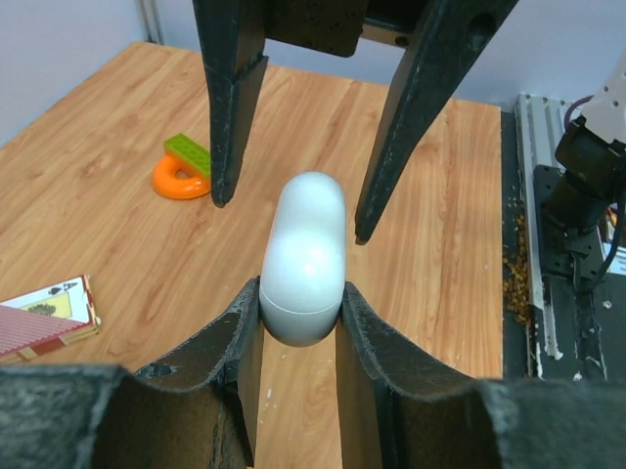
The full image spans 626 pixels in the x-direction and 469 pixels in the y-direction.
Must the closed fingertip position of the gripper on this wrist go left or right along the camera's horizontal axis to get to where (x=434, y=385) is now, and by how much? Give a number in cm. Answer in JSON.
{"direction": "right", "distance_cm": 2.3}

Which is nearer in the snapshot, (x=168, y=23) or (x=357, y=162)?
(x=357, y=162)

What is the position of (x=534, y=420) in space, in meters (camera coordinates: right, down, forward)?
(0.017, 0.014, 0.032)

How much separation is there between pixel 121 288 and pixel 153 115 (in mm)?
331

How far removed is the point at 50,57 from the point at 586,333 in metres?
0.83

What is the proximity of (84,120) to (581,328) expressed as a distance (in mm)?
730

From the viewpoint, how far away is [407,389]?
0.06 meters

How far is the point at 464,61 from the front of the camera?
12.4 cm

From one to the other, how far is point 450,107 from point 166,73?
503 millimetres

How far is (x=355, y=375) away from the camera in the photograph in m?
0.09

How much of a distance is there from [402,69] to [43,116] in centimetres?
69.5

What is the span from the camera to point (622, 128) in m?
0.42

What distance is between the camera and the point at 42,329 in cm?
39.8

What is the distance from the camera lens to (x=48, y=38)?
64.4 cm

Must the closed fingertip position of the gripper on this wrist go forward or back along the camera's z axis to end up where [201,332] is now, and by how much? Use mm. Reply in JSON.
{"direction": "back", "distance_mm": 53}

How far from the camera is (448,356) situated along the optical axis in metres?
0.42

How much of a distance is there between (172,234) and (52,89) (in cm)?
37.7

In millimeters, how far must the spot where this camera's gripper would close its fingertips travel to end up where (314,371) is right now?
282

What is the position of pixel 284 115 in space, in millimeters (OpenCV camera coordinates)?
(-47, -192, 686)

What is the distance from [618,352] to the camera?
43.1cm

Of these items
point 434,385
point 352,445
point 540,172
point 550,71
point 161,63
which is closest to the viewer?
point 434,385

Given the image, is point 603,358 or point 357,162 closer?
point 603,358

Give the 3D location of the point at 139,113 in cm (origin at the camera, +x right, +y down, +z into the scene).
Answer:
(-27.9, -19.4, 67.3)

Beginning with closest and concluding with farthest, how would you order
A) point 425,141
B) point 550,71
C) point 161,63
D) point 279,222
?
1. point 279,222
2. point 425,141
3. point 550,71
4. point 161,63

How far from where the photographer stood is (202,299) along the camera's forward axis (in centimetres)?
45.3

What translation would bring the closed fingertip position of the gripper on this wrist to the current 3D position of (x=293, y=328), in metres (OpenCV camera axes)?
(-0.001, 0.007, -0.036)

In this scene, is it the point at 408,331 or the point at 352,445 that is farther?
the point at 408,331
